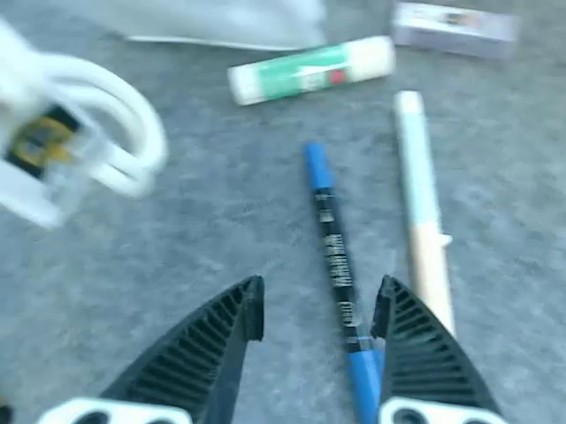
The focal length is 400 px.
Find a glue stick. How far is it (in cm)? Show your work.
Position in the image: (363, 59)
Edges: (231, 88), (393, 52)
Apparent size = sqrt((393 - 231)^2 + (88 - 52)^2) = 166 px
True size: about 8.7 cm
Distance = focal length * true size / apparent size = 400 * 8.7 / 166 = 21.0 cm
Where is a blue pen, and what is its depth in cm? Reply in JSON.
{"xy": [364, 358], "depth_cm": 17.0}
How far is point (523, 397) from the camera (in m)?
0.17
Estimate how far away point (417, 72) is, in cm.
21.0
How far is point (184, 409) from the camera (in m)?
0.08
